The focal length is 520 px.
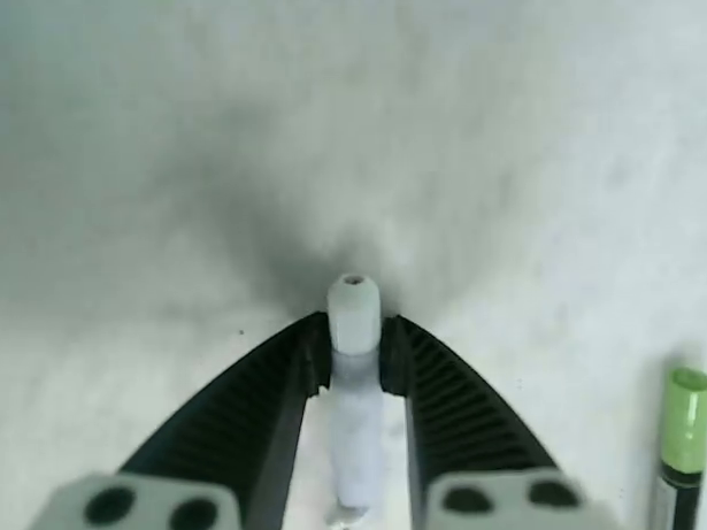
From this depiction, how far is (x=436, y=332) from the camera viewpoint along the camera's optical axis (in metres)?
0.147

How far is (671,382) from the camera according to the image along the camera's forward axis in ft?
0.488

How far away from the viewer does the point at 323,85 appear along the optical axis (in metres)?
0.120

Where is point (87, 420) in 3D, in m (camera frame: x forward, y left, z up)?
(0.154, 0.077, -0.045)

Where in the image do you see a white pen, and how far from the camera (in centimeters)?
(354, 304), 12.3 centimeters

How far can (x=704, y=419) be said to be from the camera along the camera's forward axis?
14.8 centimetres

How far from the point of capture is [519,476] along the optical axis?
0.258 feet

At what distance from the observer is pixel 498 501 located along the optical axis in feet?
0.241

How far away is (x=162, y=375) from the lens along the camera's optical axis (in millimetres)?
148

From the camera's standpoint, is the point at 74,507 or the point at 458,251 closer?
the point at 74,507

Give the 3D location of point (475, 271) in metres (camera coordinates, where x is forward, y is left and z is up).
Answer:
(0.138, -0.033, -0.002)

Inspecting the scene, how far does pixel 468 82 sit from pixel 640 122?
4.3 cm

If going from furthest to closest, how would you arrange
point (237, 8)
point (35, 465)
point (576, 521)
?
point (35, 465), point (237, 8), point (576, 521)

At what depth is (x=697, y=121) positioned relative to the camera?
124 mm

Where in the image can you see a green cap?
(685, 429)

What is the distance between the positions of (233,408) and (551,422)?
0.342ft

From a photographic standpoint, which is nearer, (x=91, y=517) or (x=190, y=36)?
(x=91, y=517)

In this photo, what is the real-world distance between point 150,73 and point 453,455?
0.335 ft

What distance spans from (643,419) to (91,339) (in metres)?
0.163
